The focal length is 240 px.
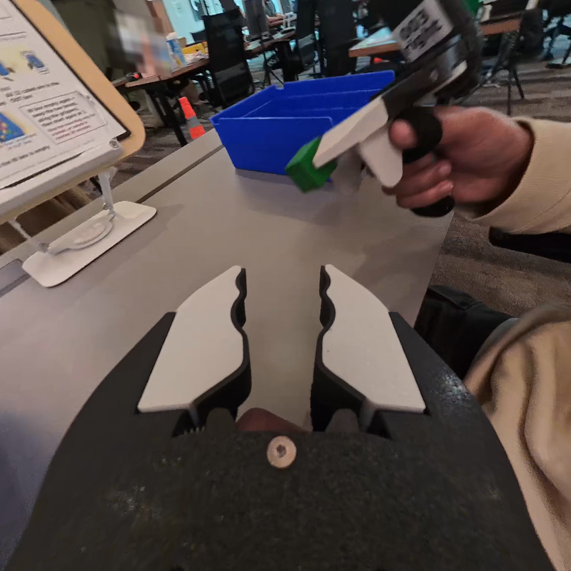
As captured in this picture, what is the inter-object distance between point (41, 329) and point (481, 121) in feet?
1.735

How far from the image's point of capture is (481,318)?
354mm

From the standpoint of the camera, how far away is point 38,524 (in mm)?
43

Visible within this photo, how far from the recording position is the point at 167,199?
0.515m

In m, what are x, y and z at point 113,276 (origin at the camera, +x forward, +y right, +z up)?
(0.369, -0.265, 0.014)

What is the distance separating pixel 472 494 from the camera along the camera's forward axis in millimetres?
47

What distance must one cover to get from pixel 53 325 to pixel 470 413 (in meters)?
0.445

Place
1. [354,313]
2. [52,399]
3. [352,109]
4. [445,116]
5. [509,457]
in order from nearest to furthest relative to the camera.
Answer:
[354,313] → [445,116] → [509,457] → [52,399] → [352,109]

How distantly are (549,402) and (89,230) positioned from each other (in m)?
0.693

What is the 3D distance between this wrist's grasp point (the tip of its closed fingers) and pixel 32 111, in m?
0.446

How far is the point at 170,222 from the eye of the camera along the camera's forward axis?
0.444m

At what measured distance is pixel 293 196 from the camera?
414 mm

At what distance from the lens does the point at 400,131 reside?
0.167 m

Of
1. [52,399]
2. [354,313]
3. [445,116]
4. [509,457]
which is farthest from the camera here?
[52,399]

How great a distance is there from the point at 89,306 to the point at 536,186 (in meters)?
0.516

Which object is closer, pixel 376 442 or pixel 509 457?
pixel 376 442

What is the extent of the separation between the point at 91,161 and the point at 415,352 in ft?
1.527

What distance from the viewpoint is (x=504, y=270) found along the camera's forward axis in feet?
3.452

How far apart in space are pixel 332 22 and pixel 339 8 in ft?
0.534

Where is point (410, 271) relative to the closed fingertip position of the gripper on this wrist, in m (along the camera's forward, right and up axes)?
(0.116, 0.136, 0.005)

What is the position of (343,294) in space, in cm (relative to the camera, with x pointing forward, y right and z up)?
(10.2, 2.5, -0.4)

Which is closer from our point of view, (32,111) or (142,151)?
(32,111)

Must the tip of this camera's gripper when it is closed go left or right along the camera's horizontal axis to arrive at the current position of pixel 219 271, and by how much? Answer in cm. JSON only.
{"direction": "left", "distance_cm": 8.9}

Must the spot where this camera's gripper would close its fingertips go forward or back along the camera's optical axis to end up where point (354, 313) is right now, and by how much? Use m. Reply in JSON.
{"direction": "back", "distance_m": 0.052}

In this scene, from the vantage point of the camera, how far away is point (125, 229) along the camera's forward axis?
45.7 centimetres

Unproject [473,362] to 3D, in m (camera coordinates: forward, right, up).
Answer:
(0.306, 0.241, -0.098)

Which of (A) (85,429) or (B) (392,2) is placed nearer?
(A) (85,429)
